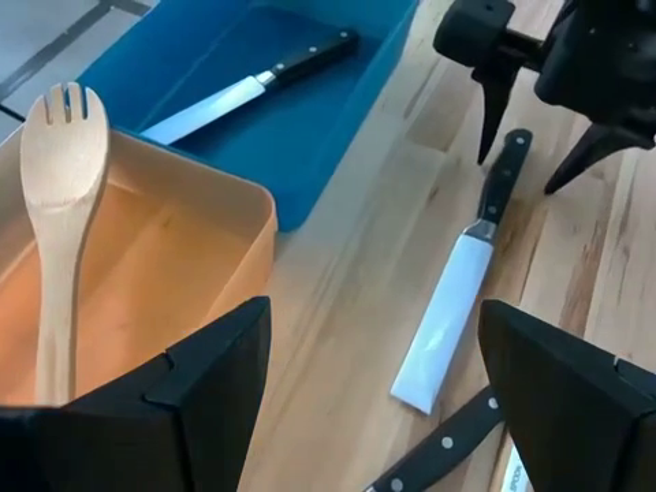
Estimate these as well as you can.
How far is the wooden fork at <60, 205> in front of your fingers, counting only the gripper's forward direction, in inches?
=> Estimated 6.4 in.
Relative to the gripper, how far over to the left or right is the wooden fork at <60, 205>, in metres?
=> Something like 0.179 m left.
